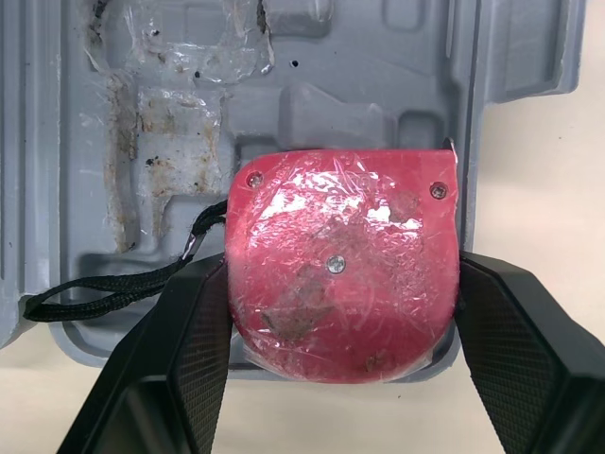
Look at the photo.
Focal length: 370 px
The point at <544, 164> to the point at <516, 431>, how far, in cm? 9.5
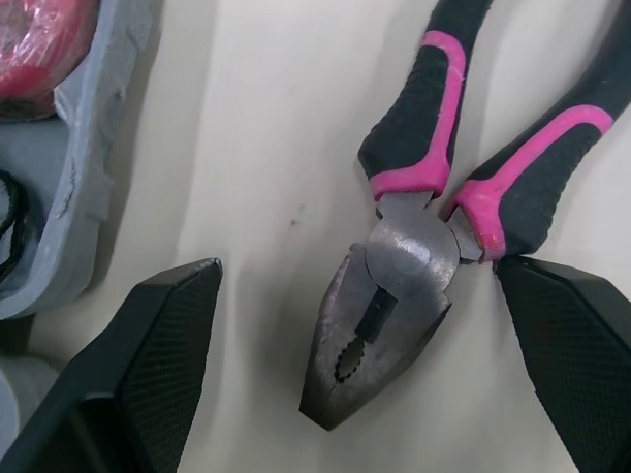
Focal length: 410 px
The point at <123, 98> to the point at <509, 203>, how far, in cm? 10.6
